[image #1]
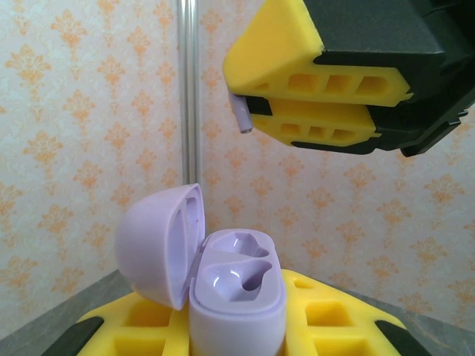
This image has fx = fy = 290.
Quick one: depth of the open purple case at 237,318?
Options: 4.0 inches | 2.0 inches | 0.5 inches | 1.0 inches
2.0 inches
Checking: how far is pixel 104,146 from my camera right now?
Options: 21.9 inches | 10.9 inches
21.9 inches
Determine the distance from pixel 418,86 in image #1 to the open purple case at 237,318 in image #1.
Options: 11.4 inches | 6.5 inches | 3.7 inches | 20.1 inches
3.7 inches
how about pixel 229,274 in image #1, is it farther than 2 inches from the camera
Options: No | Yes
Yes
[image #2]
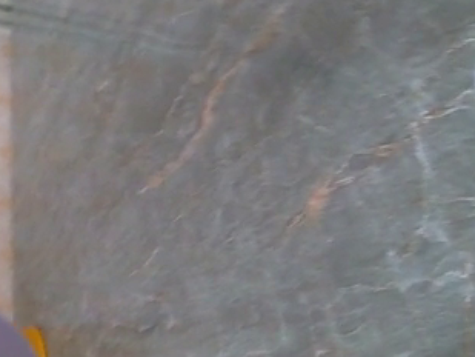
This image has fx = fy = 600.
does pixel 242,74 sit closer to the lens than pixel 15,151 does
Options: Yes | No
Yes
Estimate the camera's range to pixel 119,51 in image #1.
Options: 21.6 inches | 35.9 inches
21.6 inches
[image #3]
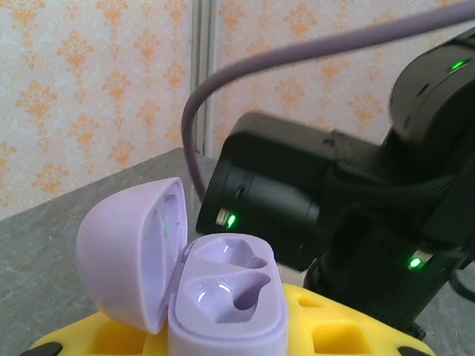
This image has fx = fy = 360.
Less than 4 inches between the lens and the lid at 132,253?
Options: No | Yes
Yes
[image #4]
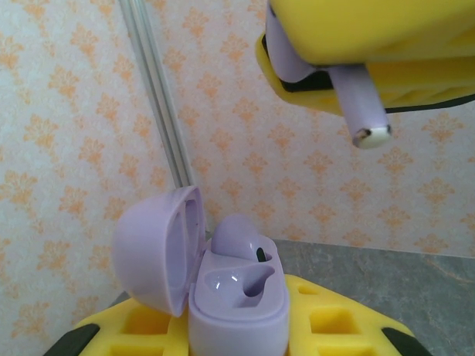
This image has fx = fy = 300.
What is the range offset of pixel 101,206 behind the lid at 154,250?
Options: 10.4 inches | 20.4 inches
20.4 inches
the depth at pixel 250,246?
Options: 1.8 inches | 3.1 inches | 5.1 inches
3.1 inches
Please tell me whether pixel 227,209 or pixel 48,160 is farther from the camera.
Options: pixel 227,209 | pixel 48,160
pixel 227,209
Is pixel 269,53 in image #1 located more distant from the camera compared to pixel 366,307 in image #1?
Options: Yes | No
Yes
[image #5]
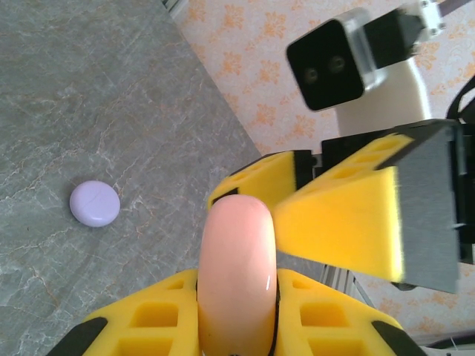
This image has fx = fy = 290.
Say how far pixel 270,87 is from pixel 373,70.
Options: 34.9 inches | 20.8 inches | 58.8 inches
20.8 inches
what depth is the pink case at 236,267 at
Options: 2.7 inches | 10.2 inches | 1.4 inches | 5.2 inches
2.7 inches
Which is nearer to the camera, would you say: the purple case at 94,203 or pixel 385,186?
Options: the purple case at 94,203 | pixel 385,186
pixel 385,186
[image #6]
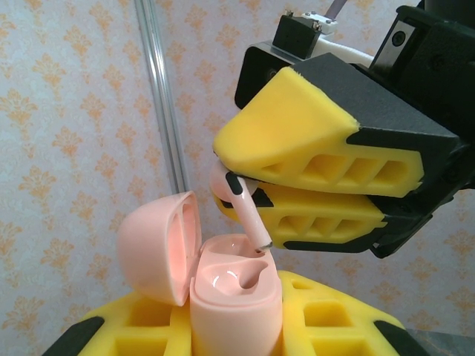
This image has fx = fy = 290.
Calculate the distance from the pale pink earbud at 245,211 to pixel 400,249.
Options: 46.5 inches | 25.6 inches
25.6 inches
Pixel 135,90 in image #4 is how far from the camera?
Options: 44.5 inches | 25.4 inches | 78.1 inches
25.4 inches
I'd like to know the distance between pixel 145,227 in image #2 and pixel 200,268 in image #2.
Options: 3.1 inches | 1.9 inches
3.1 inches
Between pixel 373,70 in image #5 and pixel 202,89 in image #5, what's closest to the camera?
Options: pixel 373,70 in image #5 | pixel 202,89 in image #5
pixel 373,70 in image #5
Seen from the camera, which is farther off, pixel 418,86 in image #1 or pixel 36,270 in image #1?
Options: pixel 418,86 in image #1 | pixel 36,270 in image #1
pixel 36,270 in image #1
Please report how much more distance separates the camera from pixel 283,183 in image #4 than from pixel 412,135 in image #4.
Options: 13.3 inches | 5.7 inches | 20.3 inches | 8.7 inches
5.7 inches
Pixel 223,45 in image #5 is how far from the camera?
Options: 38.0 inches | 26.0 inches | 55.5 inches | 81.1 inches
26.0 inches
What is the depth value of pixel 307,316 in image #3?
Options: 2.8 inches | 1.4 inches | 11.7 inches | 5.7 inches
2.8 inches
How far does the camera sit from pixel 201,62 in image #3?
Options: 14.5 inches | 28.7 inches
28.7 inches
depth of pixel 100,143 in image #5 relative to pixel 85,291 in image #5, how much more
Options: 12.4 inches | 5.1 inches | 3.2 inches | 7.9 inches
3.2 inches
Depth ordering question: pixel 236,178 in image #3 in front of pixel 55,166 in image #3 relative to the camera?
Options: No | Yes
Yes
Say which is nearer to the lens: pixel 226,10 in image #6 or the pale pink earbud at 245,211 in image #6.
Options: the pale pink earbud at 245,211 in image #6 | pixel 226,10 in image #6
the pale pink earbud at 245,211 in image #6
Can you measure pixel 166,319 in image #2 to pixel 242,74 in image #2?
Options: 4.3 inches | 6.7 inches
6.7 inches
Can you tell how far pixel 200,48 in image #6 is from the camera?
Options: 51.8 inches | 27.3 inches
27.3 inches
